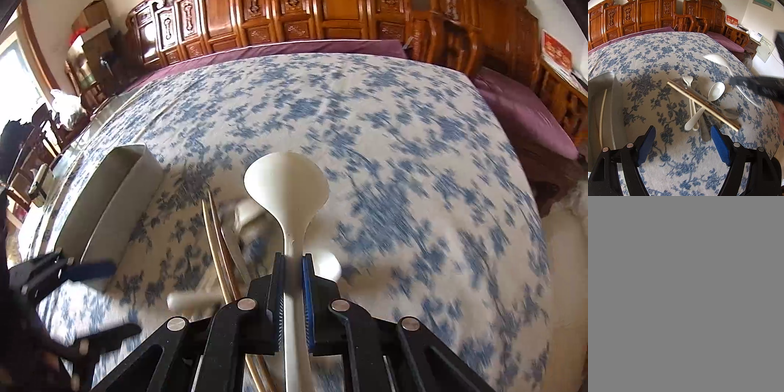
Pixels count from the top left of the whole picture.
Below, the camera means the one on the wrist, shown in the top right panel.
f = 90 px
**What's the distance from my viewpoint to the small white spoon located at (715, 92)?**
0.227 metres

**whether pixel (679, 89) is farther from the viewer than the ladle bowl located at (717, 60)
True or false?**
True

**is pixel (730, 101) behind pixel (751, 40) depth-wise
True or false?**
False

